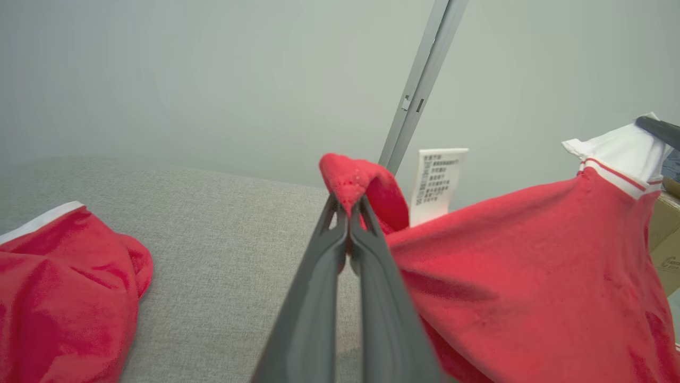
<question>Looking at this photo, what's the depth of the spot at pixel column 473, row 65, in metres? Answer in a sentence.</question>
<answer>The depth is 0.606 m.</answer>
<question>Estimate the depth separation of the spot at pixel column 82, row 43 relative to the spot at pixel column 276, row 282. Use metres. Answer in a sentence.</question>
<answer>The spot at pixel column 82, row 43 sits 0.174 m further back.</answer>
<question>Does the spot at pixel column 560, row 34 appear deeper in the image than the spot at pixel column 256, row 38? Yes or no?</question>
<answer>Yes.</answer>
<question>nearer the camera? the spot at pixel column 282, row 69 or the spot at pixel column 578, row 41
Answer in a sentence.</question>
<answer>The spot at pixel column 282, row 69 is in front.</answer>
